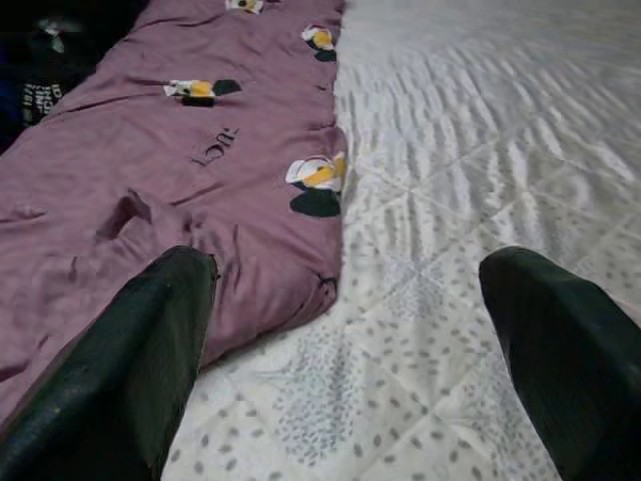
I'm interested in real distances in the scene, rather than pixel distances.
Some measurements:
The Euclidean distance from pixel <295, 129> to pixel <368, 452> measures 17 inches.
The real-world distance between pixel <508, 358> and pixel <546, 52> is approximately 36 inches.
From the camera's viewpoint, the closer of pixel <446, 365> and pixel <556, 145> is pixel <446, 365>.
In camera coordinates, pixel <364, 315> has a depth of 15 inches.
